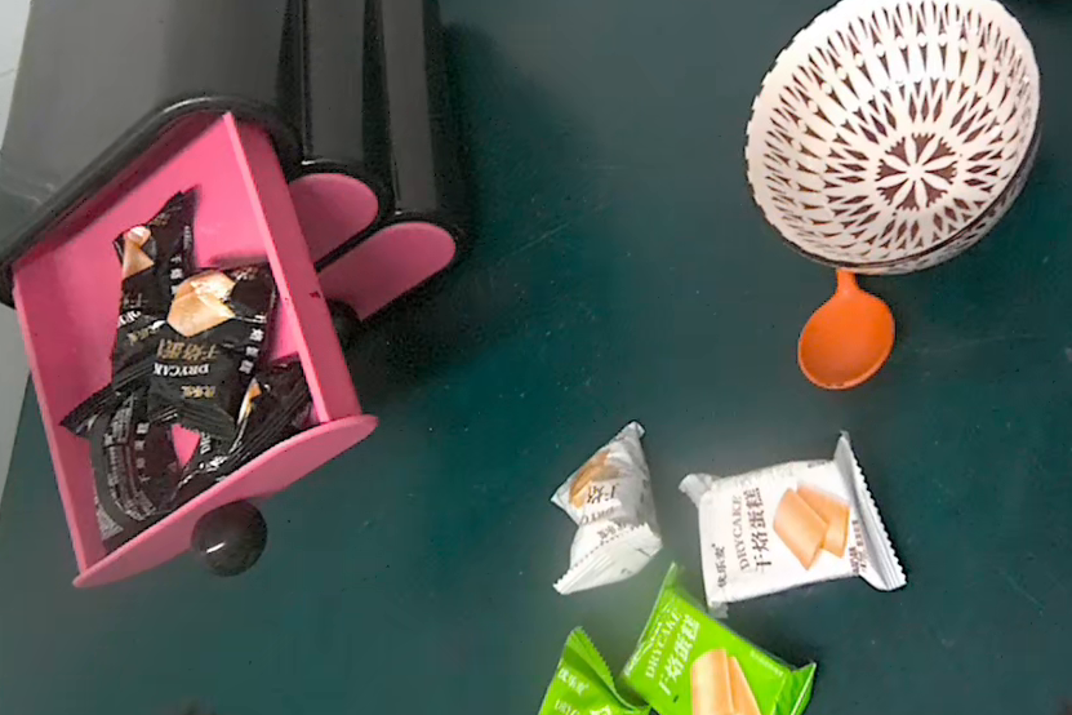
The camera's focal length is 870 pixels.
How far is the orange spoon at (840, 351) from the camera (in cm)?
35.0
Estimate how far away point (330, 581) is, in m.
0.475
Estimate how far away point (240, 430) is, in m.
0.400
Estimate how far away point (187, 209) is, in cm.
44.0
